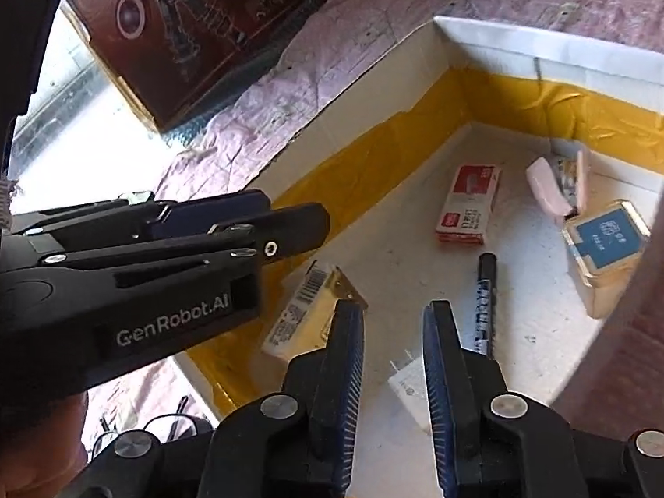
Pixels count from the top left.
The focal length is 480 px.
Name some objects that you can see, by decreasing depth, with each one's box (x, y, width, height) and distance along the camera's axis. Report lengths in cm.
- red white small box: [436, 164, 65, 81], 35.8 cm
- black marker pen: [474, 253, 23, 104], 32.6 cm
- yellow small box: [563, 200, 86, 119], 25.9 cm

